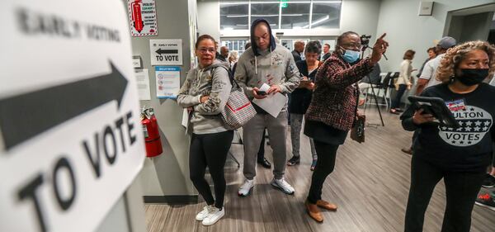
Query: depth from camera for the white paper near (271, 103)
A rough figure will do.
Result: 2.3m
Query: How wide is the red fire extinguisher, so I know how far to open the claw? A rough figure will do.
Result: 0.1m
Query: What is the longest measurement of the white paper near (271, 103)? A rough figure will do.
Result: 0.3m
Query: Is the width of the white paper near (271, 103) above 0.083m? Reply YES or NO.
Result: YES
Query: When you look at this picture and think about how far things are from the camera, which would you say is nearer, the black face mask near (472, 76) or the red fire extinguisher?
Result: the black face mask
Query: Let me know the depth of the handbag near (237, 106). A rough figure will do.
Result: 2.0m
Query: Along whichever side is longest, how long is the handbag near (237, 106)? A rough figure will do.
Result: 0.4m
